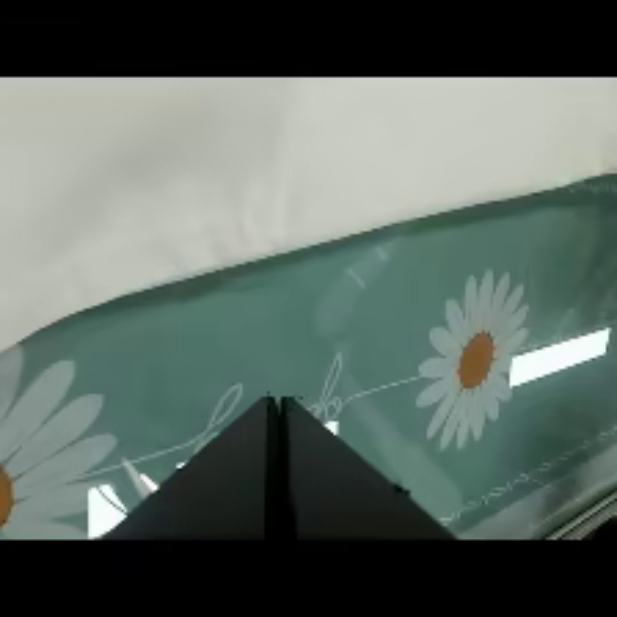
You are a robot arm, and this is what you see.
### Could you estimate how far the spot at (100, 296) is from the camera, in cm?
24.7cm.

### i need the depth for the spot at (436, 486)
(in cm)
43.4cm.

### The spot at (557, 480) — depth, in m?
0.560m.

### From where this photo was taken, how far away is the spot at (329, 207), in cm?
31.2cm.

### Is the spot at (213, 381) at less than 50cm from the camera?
Yes.

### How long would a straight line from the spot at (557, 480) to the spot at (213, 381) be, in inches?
15.4in.

